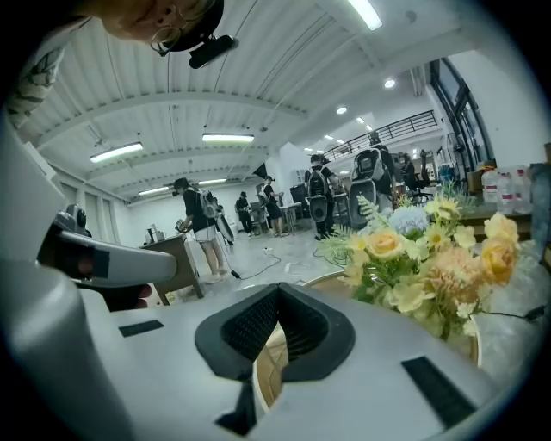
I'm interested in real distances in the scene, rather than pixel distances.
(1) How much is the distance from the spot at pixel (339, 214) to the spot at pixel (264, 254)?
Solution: Around 160.6 centimeters, point to point.
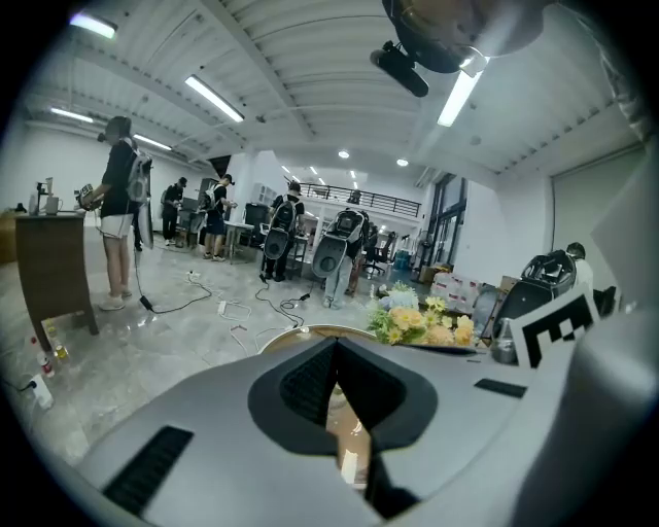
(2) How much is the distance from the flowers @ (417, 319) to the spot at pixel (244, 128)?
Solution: Around 402.9 centimeters, point to point.
